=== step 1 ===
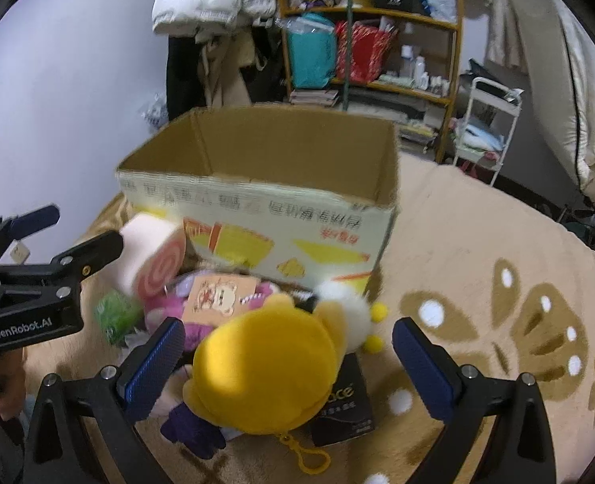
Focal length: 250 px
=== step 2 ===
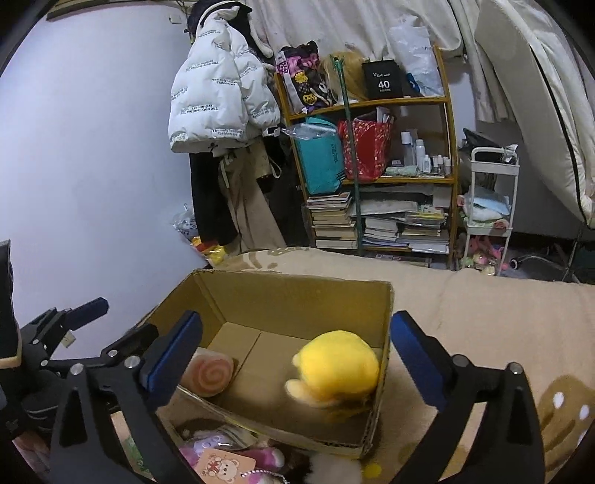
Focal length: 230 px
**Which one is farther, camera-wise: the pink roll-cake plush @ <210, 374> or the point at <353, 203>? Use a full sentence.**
Of the pink roll-cake plush @ <210, 374> and the point at <353, 203>, the one sitting further away is the point at <353, 203>.

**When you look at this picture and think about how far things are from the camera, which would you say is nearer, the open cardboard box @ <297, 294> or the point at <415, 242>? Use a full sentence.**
Between the open cardboard box @ <297, 294> and the point at <415, 242>, the one that comes first in depth is the open cardboard box @ <297, 294>.

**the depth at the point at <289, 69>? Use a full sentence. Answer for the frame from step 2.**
The point at <289, 69> has a depth from the camera of 0.716 m.

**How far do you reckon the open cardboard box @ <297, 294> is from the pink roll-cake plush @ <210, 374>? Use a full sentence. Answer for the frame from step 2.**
The pink roll-cake plush @ <210, 374> lies at a distance from the open cardboard box @ <297, 294> of about 0.135 m.

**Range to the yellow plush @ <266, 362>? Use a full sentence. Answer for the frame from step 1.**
The yellow plush @ <266, 362> lies at roughly 0.118 m from the camera.

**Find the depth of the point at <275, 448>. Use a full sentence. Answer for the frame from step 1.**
The point at <275, 448> lies at roughly 0.134 m from the camera.

